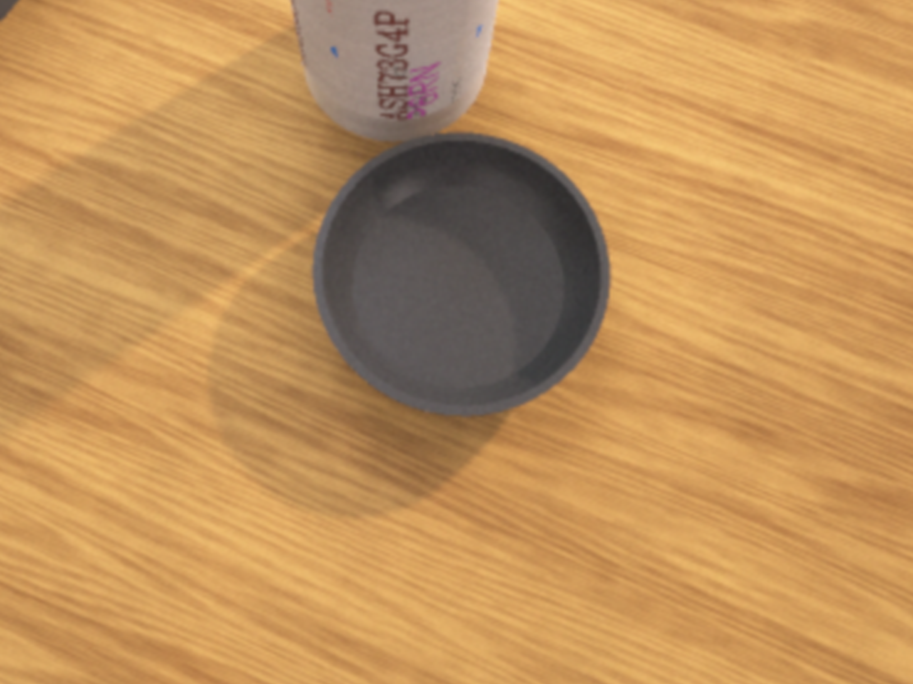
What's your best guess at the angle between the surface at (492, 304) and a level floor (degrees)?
Approx. 0 deg.

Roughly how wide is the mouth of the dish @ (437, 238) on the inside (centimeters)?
Approx. 7.9 centimeters.

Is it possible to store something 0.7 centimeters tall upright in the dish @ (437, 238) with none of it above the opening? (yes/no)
Yes.

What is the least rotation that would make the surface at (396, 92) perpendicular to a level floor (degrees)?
Approx. 0 deg.

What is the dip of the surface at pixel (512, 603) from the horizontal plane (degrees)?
Approx. 0 deg.

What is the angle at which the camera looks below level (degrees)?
Approx. 76 deg.

